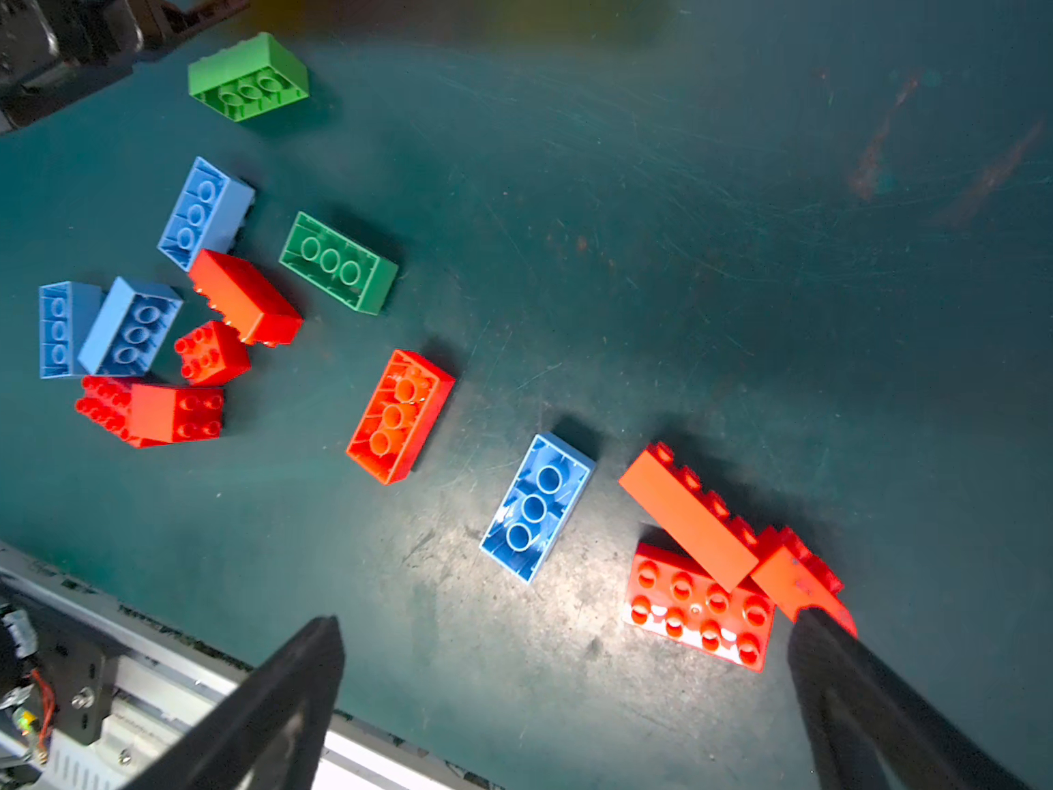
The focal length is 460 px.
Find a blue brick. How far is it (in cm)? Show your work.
Pixel: (553, 475)
Edge pixels: (507, 492), (565, 521)
Size in pixels = sqrt((565 - 507)^2 + (521 - 492)^2) = 65 px
Physical size ≈ 3.3 cm
Distance = focal length * physical size / size in pixels = 460 * 3.3 / 65 = 23.4 cm
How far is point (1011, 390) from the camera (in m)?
0.198
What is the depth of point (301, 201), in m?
0.297
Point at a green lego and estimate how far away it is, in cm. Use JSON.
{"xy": [253, 78], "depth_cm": 28.3}
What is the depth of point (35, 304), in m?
0.362
